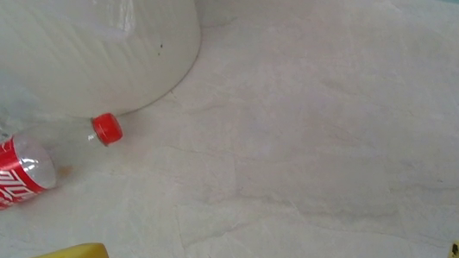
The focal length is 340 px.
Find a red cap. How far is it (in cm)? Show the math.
Pixel: (106, 126)
Opposite edges: (101, 114), (112, 142)
Size in pixels = sqrt((112 - 101)^2 + (142 - 114)^2) = 30 px
Actual size: about 2.9 cm
Distance = focal length * actual size / size in pixels = 340 * 2.9 / 30 = 32.9 cm
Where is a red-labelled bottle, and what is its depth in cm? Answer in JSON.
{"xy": [43, 154], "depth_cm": 33.6}
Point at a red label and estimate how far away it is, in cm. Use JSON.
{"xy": [18, 187], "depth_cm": 30.5}
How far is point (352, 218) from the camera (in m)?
0.316
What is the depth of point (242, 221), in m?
0.321
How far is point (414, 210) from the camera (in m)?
0.316
